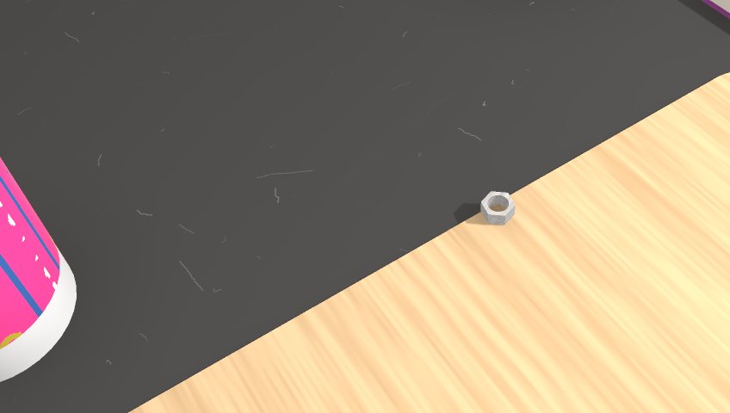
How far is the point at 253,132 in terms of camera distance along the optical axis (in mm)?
323

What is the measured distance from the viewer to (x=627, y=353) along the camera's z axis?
0.827 feet

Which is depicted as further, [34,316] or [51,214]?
[51,214]

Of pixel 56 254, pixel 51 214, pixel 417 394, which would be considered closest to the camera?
pixel 417 394

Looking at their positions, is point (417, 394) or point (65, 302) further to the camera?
point (65, 302)

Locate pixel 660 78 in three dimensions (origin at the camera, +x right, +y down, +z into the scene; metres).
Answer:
(0.109, -0.047, 0.321)

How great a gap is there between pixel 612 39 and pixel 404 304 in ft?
0.469

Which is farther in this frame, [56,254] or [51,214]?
[51,214]

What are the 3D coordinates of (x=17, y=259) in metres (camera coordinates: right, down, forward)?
(-0.098, 0.015, 0.247)

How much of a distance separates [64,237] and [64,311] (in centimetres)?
3.5

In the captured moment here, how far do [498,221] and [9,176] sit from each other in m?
0.149

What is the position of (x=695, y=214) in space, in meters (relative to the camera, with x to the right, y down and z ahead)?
(0.106, 0.003, 0.280)

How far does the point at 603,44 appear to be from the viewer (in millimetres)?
335

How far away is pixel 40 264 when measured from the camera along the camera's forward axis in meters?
0.259

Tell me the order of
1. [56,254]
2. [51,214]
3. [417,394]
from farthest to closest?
[51,214], [56,254], [417,394]

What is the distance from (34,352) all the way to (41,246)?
0.034 meters

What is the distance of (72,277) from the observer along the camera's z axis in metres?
0.286

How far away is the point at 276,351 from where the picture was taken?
26.3 centimetres

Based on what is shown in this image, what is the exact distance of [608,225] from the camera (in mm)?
280

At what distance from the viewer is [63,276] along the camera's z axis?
275 millimetres

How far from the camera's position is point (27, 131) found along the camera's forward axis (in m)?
0.334

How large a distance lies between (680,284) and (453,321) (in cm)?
7.0

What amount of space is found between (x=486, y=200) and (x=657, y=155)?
0.206ft
